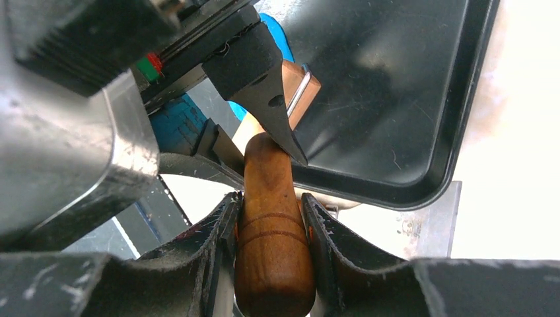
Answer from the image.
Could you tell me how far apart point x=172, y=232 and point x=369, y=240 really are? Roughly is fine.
26 cm
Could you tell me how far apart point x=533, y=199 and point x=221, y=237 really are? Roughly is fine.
25 cm
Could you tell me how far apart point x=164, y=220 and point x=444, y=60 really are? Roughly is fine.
37 cm
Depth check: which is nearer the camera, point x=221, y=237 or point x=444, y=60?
point x=221, y=237
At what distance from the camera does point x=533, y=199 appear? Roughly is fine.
22 cm
